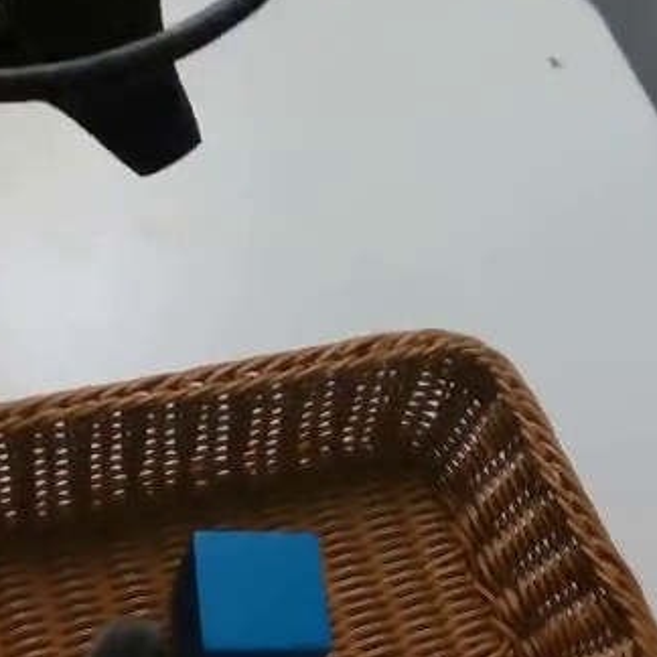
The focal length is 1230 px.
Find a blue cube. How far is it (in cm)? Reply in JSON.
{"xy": [256, 611], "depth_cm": 46.9}
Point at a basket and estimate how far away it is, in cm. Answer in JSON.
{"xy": [548, 550], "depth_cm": 53.9}
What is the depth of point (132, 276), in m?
0.63
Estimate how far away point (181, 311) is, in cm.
62.5
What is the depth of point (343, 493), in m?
0.57
